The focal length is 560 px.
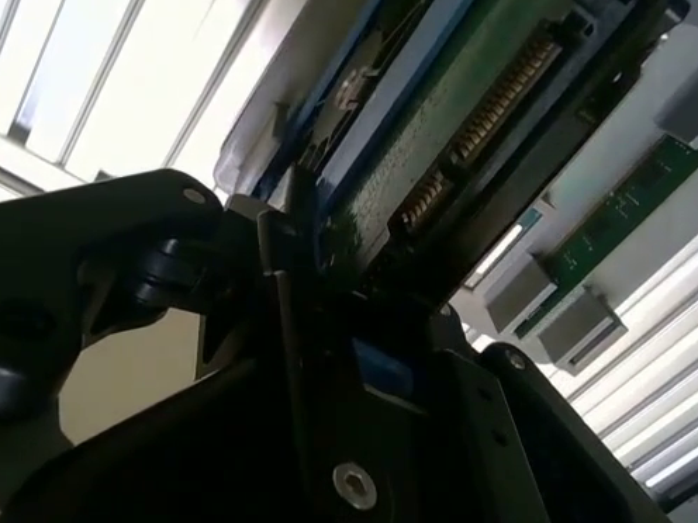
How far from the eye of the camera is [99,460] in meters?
0.062

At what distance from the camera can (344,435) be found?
0.073m

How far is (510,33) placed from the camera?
4.06 inches

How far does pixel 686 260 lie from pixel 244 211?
245mm

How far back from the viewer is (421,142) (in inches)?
4.60

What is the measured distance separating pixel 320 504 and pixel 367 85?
0.409 feet

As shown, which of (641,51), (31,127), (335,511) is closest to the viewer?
(335,511)

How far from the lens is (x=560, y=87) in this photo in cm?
9.9

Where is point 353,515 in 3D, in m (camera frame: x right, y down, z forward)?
(0.000, 0.029, 0.064)

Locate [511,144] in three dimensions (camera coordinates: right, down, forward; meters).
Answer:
(0.030, -0.022, 0.105)

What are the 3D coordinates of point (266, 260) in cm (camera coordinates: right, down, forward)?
(-1.6, 0.0, 10.6)

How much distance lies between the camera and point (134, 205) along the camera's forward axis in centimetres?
9.4

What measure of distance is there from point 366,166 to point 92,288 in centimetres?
7.1

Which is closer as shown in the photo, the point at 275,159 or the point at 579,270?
the point at 275,159

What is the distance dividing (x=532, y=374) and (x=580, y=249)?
0.510 feet

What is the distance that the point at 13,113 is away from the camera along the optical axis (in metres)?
0.232

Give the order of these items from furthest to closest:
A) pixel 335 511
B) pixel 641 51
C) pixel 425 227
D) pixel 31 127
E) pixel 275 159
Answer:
pixel 31 127 → pixel 275 159 → pixel 425 227 → pixel 641 51 → pixel 335 511

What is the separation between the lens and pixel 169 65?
0.223 meters

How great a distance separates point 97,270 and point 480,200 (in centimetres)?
7.1

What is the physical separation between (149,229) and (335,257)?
4.8 centimetres

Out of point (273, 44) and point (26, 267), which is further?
point (273, 44)

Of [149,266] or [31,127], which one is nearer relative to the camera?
[149,266]

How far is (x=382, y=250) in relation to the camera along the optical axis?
11.6 centimetres
